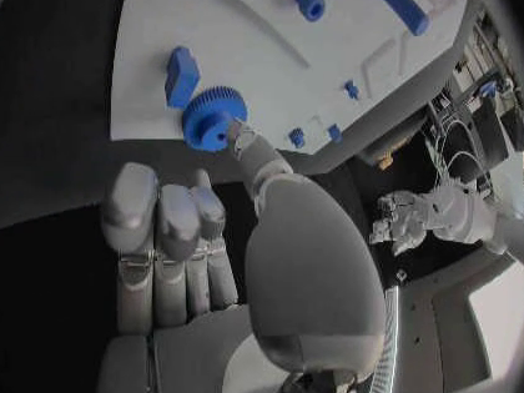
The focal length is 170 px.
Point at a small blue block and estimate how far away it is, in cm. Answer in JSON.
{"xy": [182, 75], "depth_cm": 7.3}
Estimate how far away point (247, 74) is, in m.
0.119
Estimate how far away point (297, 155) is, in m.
0.356
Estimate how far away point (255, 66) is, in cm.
11.5
